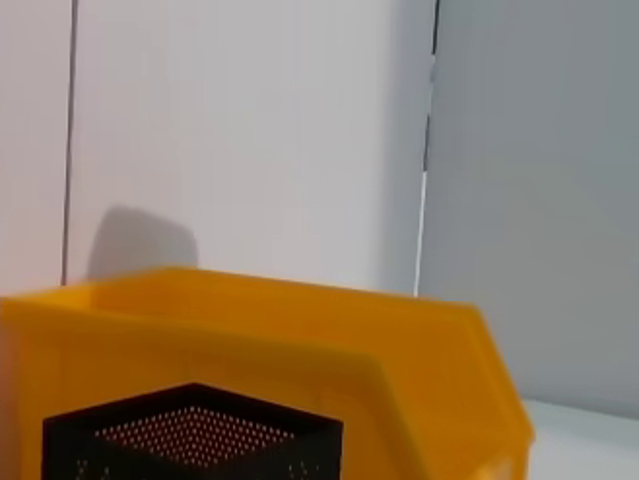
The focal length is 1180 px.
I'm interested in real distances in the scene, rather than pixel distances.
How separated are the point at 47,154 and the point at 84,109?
33 millimetres

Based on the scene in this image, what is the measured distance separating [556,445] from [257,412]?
1.324 feet

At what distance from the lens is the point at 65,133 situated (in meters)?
0.579

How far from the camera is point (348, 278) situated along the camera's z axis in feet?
2.766

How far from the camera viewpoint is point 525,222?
2.932ft

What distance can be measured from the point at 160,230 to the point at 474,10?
14.39 inches

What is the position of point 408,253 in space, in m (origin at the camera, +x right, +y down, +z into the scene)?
(0.070, 0.011, 0.922)

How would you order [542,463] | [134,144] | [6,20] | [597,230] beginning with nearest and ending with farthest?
[6,20] < [134,144] < [542,463] < [597,230]

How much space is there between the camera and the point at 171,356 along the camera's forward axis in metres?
0.500

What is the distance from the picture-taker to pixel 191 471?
0.350m

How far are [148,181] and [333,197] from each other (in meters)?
0.199

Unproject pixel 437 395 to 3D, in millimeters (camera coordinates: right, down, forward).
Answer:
(59, 77, 587)

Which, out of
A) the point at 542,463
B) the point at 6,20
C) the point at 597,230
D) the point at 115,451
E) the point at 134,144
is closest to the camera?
the point at 115,451

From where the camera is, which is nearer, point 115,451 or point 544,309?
point 115,451

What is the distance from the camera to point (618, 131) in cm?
85.4

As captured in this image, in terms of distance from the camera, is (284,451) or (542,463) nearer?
(284,451)

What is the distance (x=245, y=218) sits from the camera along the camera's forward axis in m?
0.721

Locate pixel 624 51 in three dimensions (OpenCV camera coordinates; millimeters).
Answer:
(221, -137, 849)

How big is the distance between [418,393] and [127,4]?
0.808 feet

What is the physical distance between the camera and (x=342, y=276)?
0.837 m

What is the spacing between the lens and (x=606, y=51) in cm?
85.5

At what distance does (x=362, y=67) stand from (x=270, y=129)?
0.393 ft
